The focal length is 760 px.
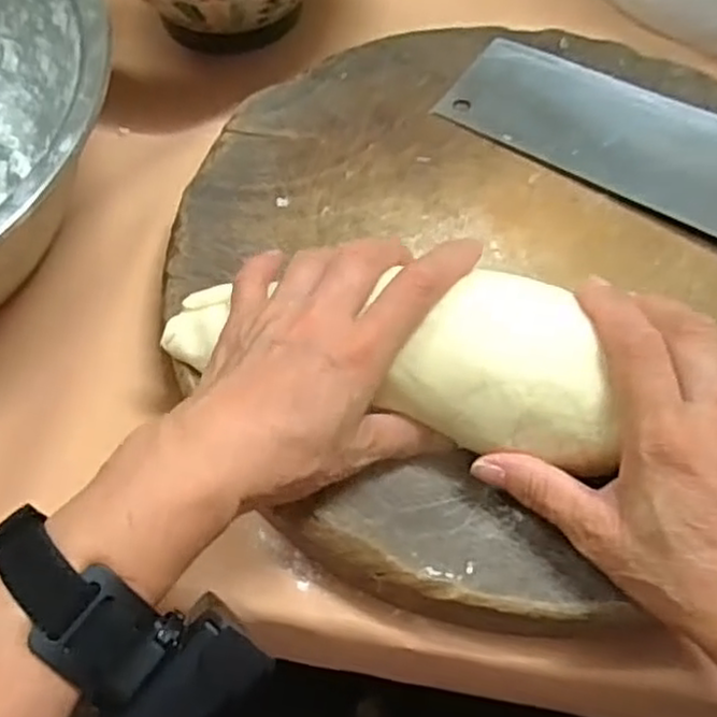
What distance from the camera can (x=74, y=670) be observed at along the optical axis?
0.235 m

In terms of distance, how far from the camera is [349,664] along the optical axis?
0.338 meters

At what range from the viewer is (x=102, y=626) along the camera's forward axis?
0.240 m

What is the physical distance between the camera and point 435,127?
0.460 meters

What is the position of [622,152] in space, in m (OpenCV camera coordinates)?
(0.137, -0.107, 0.445)

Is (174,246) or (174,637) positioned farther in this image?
(174,246)

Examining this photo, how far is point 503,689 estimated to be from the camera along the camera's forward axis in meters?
0.330

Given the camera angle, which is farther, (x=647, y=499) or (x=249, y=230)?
(x=249, y=230)

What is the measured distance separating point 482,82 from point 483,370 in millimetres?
237

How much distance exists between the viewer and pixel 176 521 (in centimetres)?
25.6

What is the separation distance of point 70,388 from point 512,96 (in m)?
0.301

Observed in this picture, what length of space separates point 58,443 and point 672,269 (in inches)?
12.69

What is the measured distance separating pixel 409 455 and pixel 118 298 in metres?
0.200

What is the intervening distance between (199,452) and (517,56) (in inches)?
13.45

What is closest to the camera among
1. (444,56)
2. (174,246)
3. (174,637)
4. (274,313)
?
(174,637)

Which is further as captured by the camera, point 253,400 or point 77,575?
point 253,400

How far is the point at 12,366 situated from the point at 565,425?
280 millimetres

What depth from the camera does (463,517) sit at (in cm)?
32.9

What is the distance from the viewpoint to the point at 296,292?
12.74 inches

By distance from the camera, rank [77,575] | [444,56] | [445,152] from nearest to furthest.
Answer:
[77,575]
[445,152]
[444,56]

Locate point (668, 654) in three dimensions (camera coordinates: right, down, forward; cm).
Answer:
(13.5, 13.3, 34.5)

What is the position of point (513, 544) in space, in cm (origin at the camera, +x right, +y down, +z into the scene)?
(6.3, 8.0, 32.4)

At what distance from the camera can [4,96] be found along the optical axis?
0.496 m
